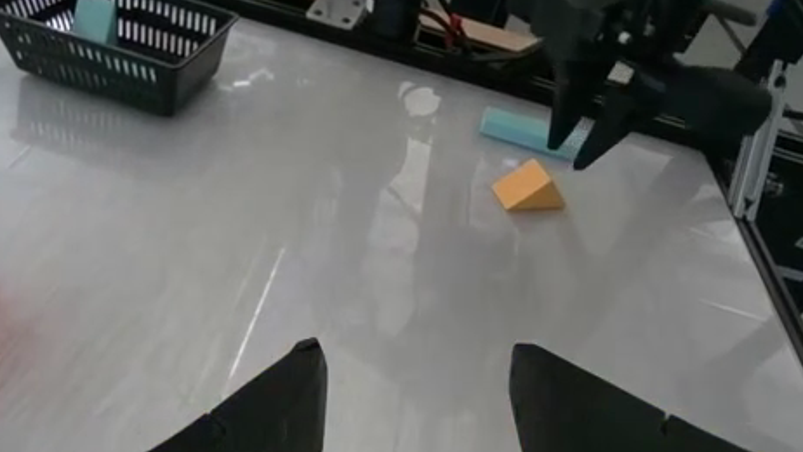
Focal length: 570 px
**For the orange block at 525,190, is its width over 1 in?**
yes

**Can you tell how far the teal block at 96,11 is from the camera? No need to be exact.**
0.46 m

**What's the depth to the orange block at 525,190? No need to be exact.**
0.44 m

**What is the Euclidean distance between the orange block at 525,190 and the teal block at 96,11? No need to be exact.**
0.38 m

